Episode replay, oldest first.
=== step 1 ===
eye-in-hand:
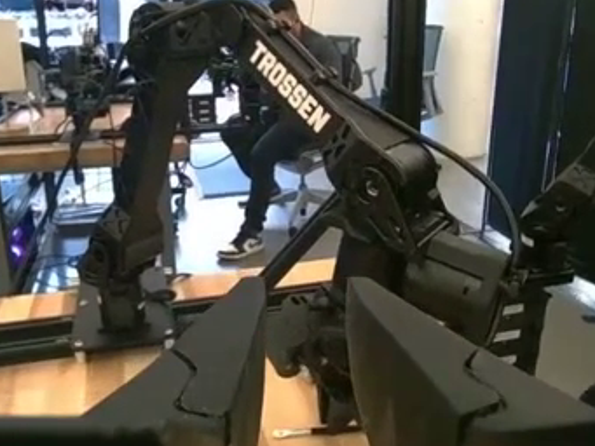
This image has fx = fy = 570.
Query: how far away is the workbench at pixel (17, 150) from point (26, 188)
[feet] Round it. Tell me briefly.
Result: Roughly 3 feet.
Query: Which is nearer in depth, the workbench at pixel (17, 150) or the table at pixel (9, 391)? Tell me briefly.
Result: Looks like the table.
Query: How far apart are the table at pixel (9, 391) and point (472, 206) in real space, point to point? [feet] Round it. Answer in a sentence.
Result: The distance is about 11 feet.
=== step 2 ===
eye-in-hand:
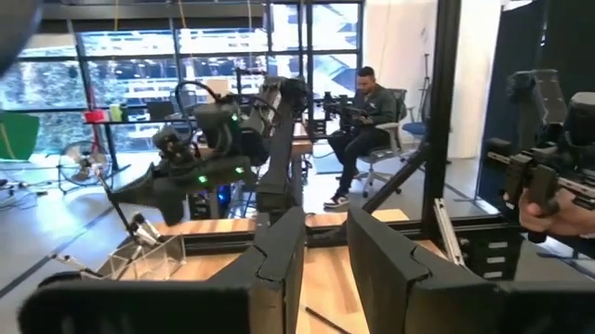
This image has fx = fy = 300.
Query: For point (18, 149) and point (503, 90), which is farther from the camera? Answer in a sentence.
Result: Point (18, 149), it's more distant.
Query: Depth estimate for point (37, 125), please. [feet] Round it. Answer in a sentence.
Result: It's roughly 13 feet from the lens.
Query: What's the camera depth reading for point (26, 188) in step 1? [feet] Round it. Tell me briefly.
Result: Roughly 8 feet.
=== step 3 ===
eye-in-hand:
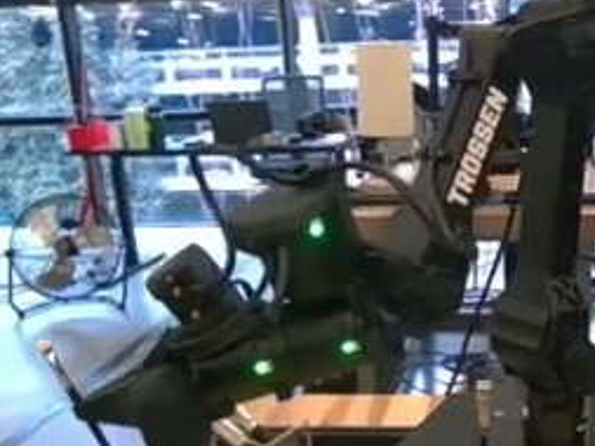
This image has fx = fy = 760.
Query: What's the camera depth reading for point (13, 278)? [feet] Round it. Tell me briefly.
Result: About 14 feet from the camera.
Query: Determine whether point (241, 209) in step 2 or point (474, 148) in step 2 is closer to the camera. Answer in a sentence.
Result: The closer one is point (241, 209) in step 2.
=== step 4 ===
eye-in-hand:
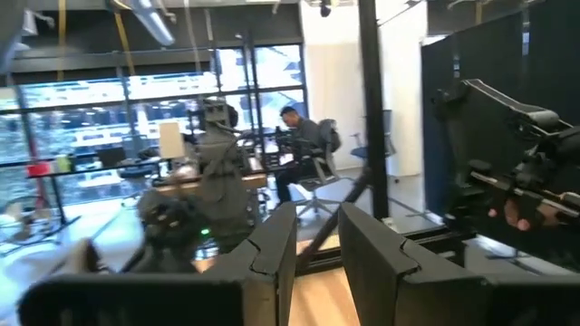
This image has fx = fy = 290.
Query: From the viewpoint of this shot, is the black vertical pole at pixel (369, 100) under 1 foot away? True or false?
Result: false
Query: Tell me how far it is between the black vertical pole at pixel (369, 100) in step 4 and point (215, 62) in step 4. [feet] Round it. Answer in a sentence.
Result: They're about 13 feet apart.
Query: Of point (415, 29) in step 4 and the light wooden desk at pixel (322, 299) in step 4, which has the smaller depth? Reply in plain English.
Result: The light wooden desk at pixel (322, 299) in step 4, by the look of it.
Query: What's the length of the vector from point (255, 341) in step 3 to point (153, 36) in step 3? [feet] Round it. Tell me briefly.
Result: Straight line: 14 feet.
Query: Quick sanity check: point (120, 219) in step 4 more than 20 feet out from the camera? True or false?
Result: false
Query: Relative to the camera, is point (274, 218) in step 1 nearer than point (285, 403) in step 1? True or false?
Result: false
